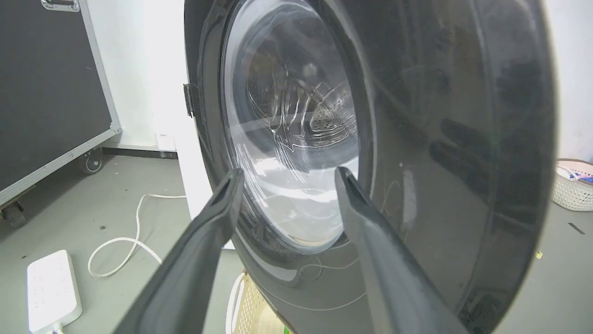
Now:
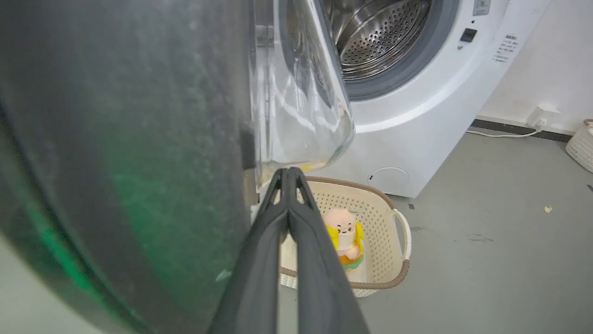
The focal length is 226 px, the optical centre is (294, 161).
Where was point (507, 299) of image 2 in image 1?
out of view
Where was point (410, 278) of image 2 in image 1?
out of view
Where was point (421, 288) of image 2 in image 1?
out of view
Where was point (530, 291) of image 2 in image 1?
out of view
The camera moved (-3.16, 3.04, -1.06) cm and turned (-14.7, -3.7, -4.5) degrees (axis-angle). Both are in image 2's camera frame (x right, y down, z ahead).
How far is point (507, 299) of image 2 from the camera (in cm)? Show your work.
Same point in image 1: out of view, so can't triangulate
Estimated depth ≈ 51.9 cm
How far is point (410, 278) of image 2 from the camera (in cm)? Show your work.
Same point in image 1: out of view, so can't triangulate
Estimated depth ≈ 54.7 cm
